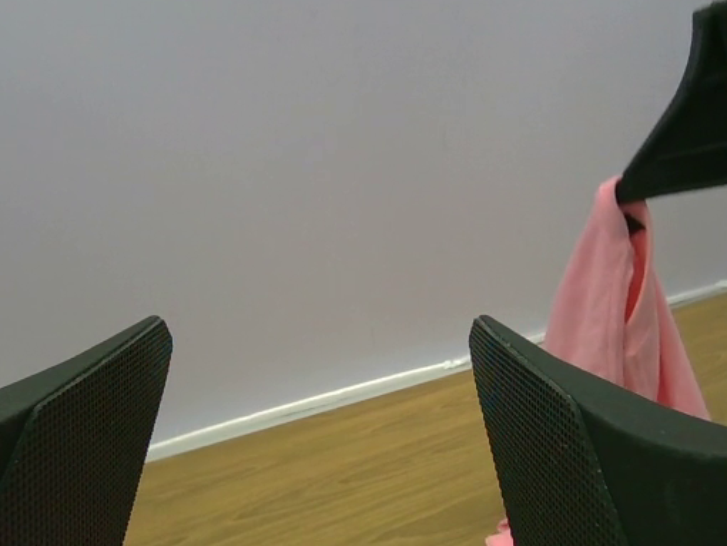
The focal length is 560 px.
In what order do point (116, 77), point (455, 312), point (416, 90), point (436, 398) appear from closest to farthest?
point (116, 77) < point (416, 90) < point (436, 398) < point (455, 312)

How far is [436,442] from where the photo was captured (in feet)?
2.213

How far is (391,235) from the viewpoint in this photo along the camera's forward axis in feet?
2.476

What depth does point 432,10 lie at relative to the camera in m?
0.671

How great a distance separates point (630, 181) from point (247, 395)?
57.4 cm

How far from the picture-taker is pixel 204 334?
0.719m

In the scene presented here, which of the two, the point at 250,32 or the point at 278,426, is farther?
the point at 278,426

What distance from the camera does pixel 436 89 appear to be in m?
0.705

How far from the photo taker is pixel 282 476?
0.653 m

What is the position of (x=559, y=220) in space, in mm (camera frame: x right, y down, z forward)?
(288, -78, 830)

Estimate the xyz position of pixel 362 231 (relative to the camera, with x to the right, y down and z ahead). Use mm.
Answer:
(-1, -55, 740)

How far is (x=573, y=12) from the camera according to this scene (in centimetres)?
72.8

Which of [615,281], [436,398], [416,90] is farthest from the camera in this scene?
[436,398]

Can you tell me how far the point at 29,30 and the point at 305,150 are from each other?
1.045ft

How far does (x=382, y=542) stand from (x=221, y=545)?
0.545 ft

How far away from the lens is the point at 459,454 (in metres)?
0.651

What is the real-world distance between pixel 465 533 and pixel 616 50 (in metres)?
0.648

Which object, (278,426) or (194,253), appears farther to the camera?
(278,426)

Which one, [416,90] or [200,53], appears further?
[416,90]

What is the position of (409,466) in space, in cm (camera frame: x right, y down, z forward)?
(5.2, 22.1, 64.4)

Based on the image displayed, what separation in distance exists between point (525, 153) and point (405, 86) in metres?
0.202

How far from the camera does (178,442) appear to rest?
73.6 centimetres

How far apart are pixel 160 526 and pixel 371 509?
0.760 ft
